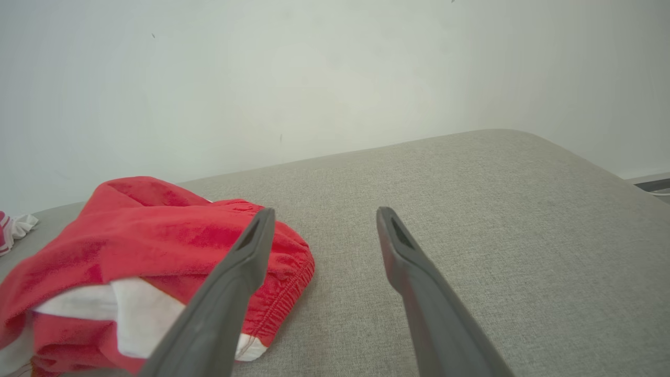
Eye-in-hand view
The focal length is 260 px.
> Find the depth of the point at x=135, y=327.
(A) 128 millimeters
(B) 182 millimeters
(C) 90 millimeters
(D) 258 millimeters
(A)
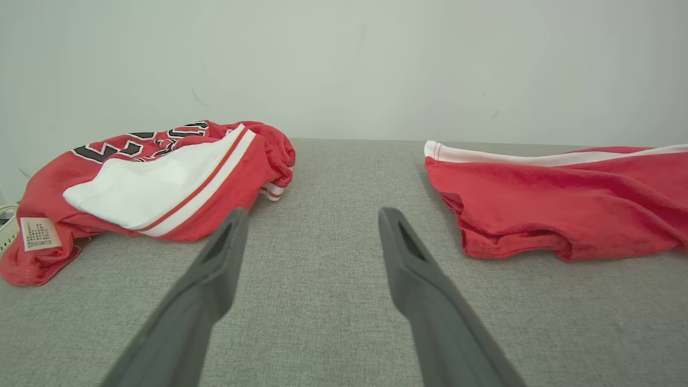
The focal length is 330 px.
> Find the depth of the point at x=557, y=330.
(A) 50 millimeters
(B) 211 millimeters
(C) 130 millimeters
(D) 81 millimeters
(B)
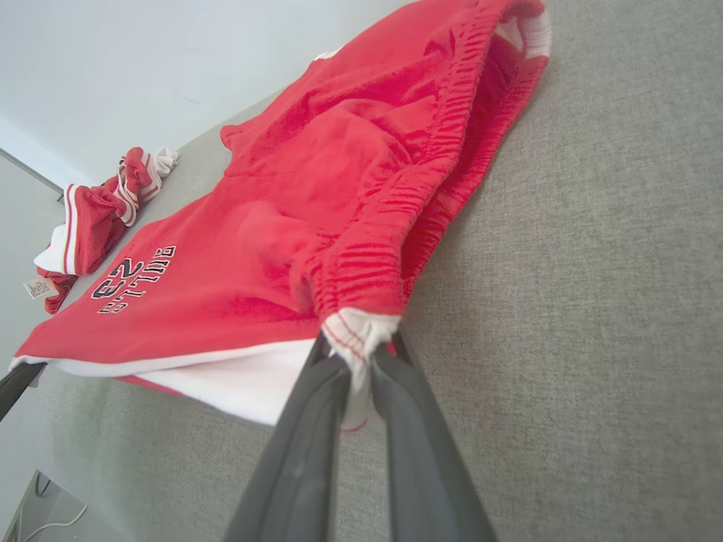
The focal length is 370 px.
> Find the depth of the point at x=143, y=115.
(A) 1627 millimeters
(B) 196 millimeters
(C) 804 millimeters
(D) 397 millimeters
(C)
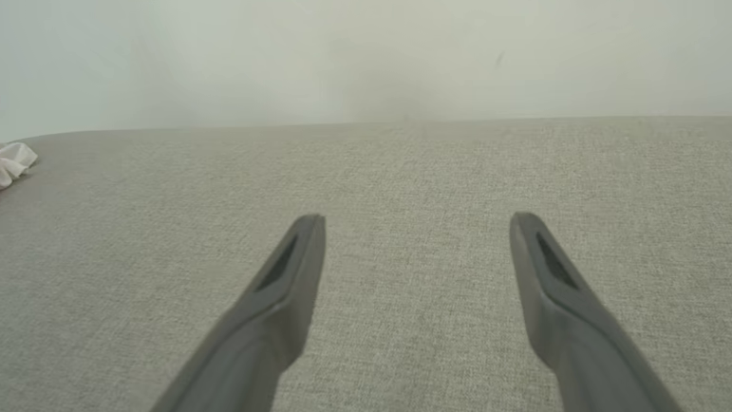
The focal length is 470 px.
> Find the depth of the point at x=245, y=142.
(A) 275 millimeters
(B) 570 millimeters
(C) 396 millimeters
(C)
